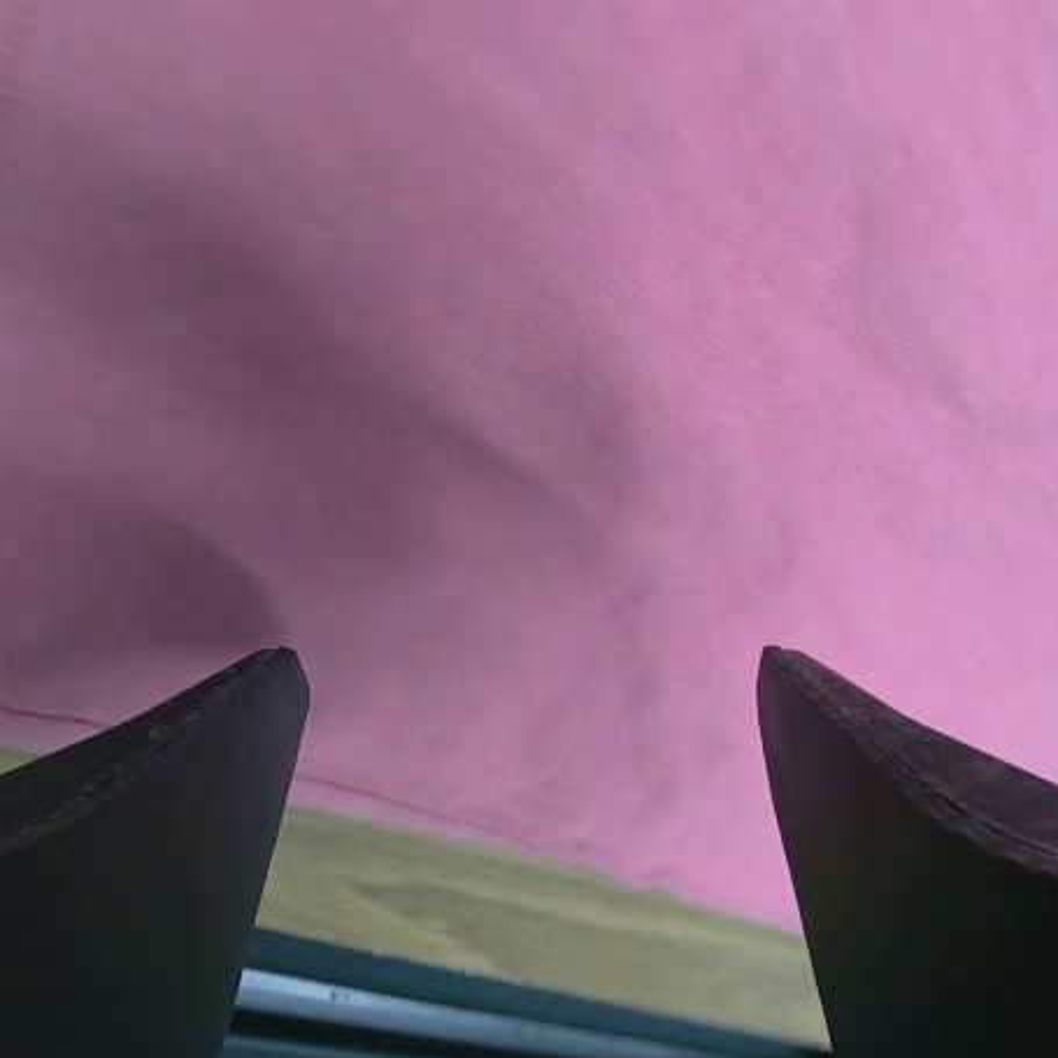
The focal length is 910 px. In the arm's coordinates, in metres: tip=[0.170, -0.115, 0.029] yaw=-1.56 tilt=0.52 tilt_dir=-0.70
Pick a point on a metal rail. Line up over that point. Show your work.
Metal rail: at (489, 1012)
Going straight down, the gripper lands at: (489, 603)
Error right in the image ≈ -0.004 m
Error up in the image ≈ -0.123 m
Image right, in the arm's axes = (cos(yaw), sin(yaw)) = (cos(-1.56), sin(-1.56)) = (0.011, -1.000)
Image up, in the arm's axes = (-sin(yaw), cos(yaw)) = (1.000, 0.011)
Move = error right × image right + error up × image up = -0.004 × (0.011, -1.000) + (-0.123) × (1.000, 0.011) = (-0.123, 0.003) m
New position = tip + move = (0.170, -0.115) + (-0.123, 0.003) = (0.047, -0.112) m
Distance to move = √((-0.123)² + 0.003²) = 0.123 m
Lined up before the move (within 0.02 m)? 0.123 ≥ 0.02, so no
